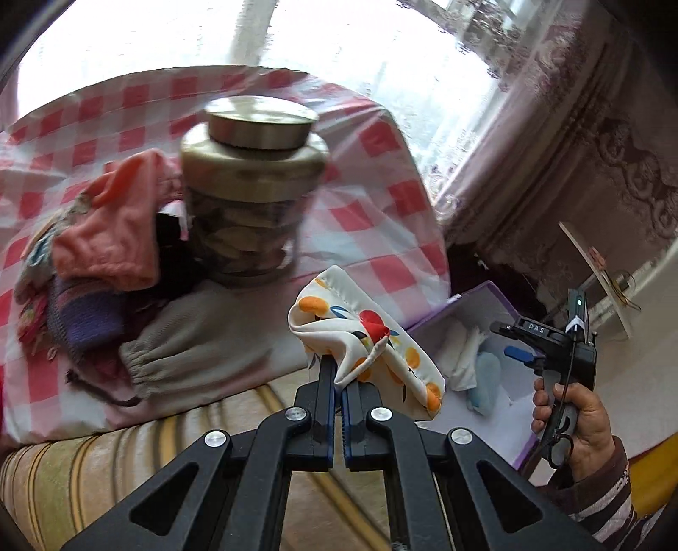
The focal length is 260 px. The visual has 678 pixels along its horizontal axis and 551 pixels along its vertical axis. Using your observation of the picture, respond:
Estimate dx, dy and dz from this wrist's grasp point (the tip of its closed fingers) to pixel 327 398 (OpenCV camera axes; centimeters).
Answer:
(-0.2, 0.3, -4.4)

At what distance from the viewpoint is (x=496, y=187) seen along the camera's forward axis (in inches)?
41.50

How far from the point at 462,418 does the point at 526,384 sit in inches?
6.36

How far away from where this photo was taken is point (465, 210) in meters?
1.065

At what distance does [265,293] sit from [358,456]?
8.76 inches

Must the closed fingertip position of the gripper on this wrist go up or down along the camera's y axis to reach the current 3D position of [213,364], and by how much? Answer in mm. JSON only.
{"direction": "down", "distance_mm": 27}

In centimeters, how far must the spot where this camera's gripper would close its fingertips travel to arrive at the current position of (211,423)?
11.4

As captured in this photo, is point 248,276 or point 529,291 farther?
point 529,291

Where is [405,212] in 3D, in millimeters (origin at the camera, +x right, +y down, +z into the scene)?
(113, -125, 389)

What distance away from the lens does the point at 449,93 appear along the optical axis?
708 mm

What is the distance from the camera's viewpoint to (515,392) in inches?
15.57

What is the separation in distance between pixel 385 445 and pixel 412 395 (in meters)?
0.051

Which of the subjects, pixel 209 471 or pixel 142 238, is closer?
pixel 209 471

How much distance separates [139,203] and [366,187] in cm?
32.5

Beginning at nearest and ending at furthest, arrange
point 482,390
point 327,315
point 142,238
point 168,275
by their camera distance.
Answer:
point 327,315 < point 142,238 < point 168,275 < point 482,390

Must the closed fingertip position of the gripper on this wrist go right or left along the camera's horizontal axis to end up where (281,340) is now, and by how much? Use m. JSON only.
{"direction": "left", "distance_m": 0.050}

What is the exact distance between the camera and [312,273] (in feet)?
0.991

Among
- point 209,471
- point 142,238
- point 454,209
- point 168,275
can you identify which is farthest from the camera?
point 454,209

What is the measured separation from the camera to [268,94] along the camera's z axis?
44.3 centimetres

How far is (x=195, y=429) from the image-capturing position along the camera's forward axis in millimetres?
153

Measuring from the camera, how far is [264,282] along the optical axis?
266mm

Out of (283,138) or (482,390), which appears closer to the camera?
(283,138)

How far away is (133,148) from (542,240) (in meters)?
1.991

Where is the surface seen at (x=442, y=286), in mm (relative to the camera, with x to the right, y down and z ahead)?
(163, -7, 369)

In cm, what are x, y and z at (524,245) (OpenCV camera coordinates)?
(127.1, -30.6, 138.6)

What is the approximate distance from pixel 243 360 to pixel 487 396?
397mm

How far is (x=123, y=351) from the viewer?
0.159m
